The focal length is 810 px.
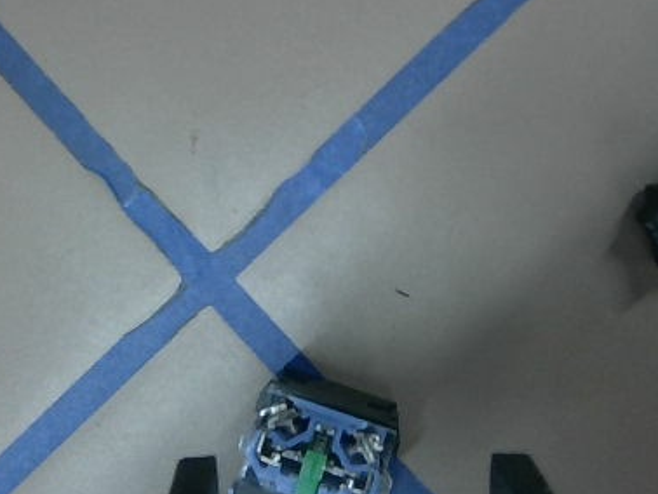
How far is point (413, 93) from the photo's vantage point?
217 mm

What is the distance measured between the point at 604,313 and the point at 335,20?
106mm

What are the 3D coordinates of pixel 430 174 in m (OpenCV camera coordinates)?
(0.027, -0.019, 0.218)

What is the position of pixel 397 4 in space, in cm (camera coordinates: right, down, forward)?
(1.9, -6.6, 21.7)

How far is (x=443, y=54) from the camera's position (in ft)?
0.709

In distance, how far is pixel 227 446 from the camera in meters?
0.225

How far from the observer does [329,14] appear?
218 mm

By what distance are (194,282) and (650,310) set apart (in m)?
0.121

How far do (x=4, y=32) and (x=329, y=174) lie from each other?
103 mm

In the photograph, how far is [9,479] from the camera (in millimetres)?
231

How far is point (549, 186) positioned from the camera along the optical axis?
21.5cm

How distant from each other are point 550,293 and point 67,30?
6.00 inches

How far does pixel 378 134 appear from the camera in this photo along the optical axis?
0.218 m

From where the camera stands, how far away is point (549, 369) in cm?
21.7

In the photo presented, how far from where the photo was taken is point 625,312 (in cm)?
21.4

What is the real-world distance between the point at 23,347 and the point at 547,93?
16.2 centimetres

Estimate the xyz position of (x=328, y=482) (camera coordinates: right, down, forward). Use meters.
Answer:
(0.000, 0.056, 0.194)
